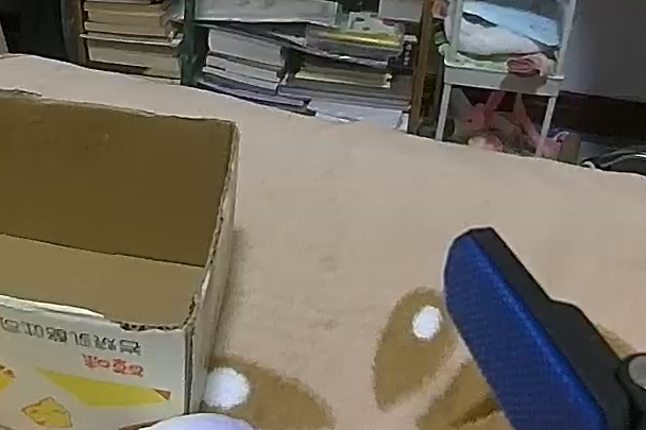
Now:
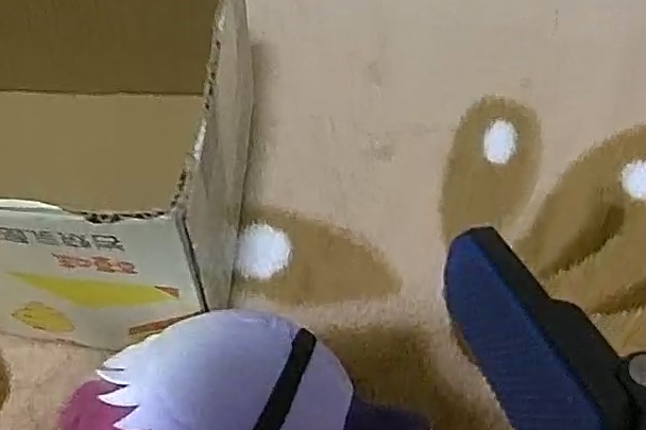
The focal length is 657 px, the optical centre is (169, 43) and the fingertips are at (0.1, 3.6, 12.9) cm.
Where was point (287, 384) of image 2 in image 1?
out of view
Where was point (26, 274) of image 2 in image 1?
[51, 371]
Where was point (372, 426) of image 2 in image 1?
out of view
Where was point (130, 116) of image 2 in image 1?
[125, 272]
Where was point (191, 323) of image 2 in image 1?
[177, 419]
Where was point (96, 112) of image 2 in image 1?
[96, 265]
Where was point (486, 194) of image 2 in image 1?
[410, 360]
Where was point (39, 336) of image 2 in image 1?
out of view
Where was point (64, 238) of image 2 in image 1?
[97, 341]
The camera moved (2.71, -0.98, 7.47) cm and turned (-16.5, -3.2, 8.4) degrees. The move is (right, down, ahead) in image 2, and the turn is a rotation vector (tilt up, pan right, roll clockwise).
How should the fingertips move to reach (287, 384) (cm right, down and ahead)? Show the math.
Same point in image 1: out of view, so can't triangulate
Estimated depth ≈ 15.9 cm
Right of the camera ≈ 3.2 cm
Down from the camera ≈ 9.3 cm
Offset = (right, down, depth) - fingertips = (3.2, 9.3, 15.9) - (0.1, 3.6, 12.9) = (3.1, 5.7, 3.0) cm
Between the fingers? no
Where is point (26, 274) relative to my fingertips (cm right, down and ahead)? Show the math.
Same point in image 1: (51, 371)
Lens distortion: too large to triangulate
Estimated depth ≈ 20.2 cm
Right of the camera ≈ -4.7 cm
Down from the camera ≈ 7.6 cm
Offset = (right, down, depth) - fingertips = (-4.7, 7.6, 20.2) - (0.1, 3.6, 12.9) = (-4.8, 4.0, 7.3) cm
Between the fingers? no
